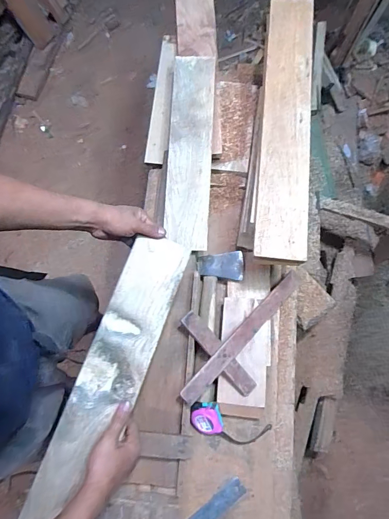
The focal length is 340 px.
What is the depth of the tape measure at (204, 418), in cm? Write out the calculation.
Endpoints: (190, 419), (222, 419)
True size ~ 7.1 cm
Apparent size = 222 - 190 = 32 px
Distance = focal length * true size / apparent size = 340 * 7.1 / 32 = 75.4 cm
